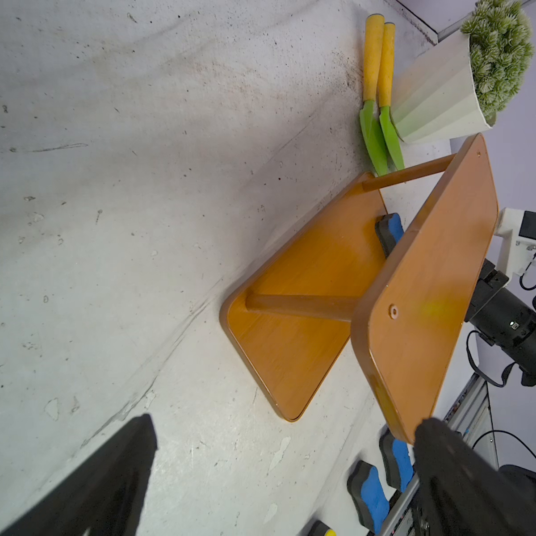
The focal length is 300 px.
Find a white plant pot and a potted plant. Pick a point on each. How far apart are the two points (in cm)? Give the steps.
White plant pot: at (434, 99), depth ≈ 42.7 cm
Potted plant: at (461, 82), depth ≈ 39.6 cm
Gap in the image plane ≈ 2.1 cm
Depth gap = 42.7 − 39.6 = 3.1 cm
Straight-line distance = √(gap in the image plane² + depth gap²) = √(2.1² + 3.1²) = 3.7 cm
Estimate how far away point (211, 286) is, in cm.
25.4
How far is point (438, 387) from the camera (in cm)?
20.4
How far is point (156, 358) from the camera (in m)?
0.220
